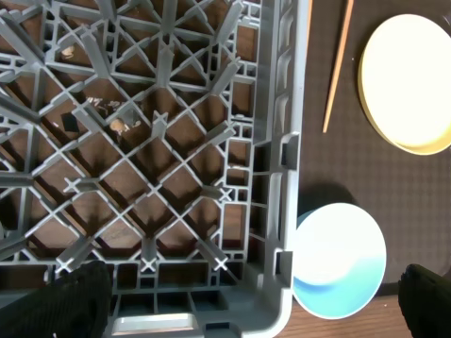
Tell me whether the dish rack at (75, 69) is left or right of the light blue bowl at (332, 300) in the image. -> left
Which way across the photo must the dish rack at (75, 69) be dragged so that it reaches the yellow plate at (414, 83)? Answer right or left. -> right
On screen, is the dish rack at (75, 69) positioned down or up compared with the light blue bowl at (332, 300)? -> up
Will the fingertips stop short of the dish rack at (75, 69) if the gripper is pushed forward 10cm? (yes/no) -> Yes
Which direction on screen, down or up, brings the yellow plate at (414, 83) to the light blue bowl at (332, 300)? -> down
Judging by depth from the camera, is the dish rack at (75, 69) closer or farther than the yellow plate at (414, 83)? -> closer
